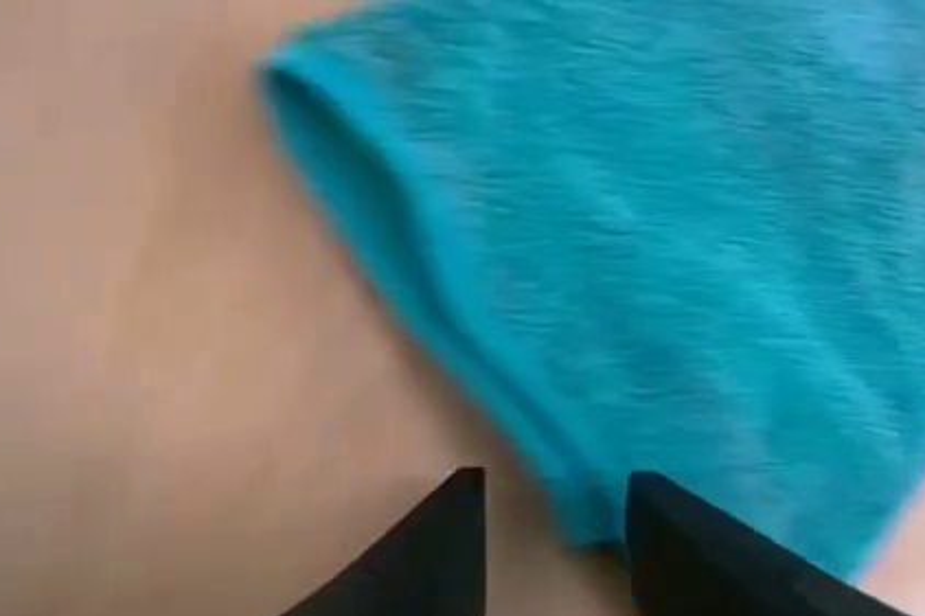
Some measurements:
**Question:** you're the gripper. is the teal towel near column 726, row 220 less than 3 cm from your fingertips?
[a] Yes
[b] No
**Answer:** b

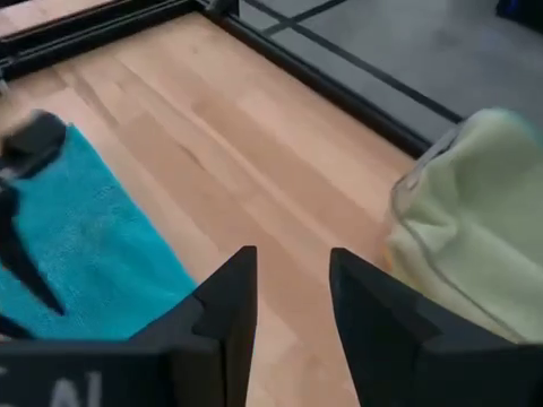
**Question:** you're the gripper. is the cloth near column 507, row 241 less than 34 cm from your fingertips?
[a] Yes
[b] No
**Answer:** a

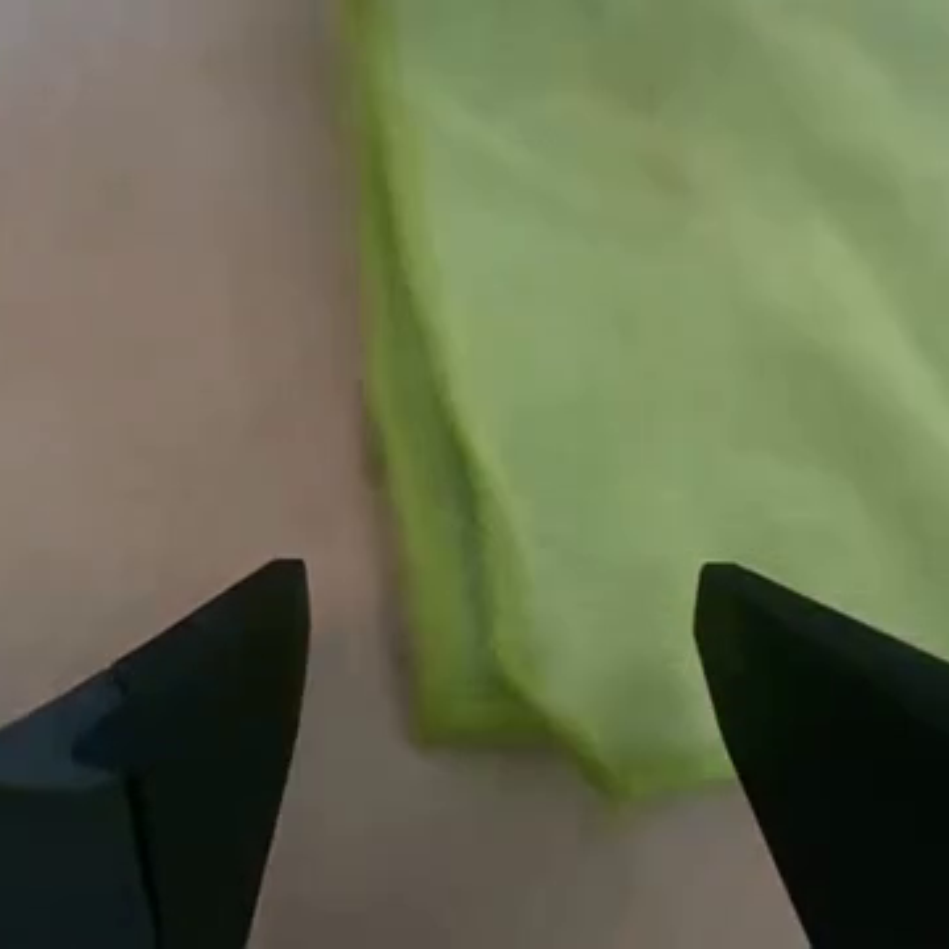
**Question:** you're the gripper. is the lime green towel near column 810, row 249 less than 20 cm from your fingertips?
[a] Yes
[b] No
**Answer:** a

